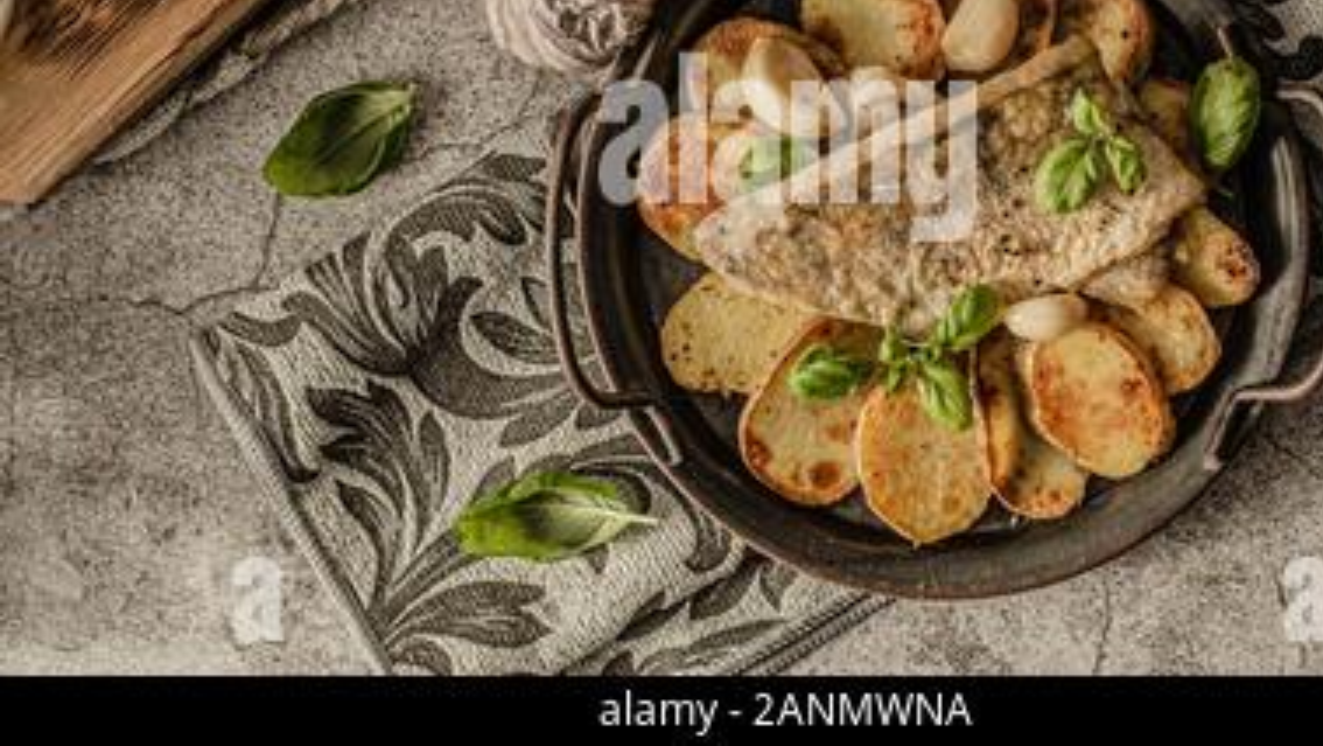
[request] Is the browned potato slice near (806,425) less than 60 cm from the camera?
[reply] No.
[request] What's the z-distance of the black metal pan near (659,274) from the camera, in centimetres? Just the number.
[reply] 97.4
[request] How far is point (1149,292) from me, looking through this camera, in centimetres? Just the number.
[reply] 93.1
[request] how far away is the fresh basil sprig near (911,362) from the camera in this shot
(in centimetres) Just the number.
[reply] 92.5
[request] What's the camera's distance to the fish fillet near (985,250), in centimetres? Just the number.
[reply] 92.7
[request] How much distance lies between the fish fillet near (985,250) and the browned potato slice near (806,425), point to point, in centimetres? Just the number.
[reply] 7.9
